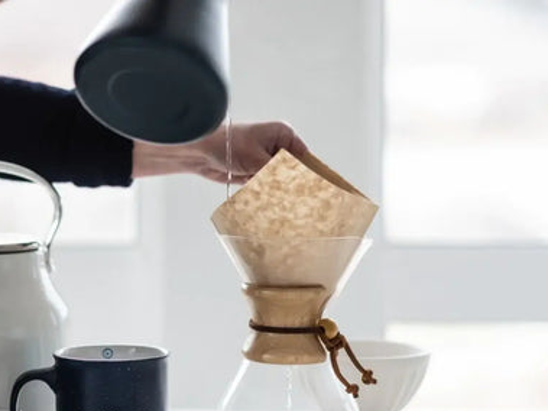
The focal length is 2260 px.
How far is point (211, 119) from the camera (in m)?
1.657
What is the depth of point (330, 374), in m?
2.012
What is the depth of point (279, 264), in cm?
196.9
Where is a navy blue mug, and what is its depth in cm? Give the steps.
Pixel: (103, 407)
Opposite edges: (10, 407), (165, 405)
Size in pixels = sqrt((165 - 10)**2 + (407 - 405)**2) = 155 px
Real size ~ 13.7 cm
Depth = focal length * real size / size in pixels = 2260 * 13.7 / 155 = 199.8 cm
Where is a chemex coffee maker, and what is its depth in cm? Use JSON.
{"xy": [288, 313], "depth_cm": 197.8}
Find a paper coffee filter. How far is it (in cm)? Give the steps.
Pixel: (295, 203)
Opposite edges: (213, 213), (373, 203)
Size in pixels = sqrt((373 - 213)**2 + (213 - 203)**2) = 160 px
Real size ~ 13.9 cm
Depth = focal length * real size / size in pixels = 2260 * 13.9 / 160 = 196.3 cm
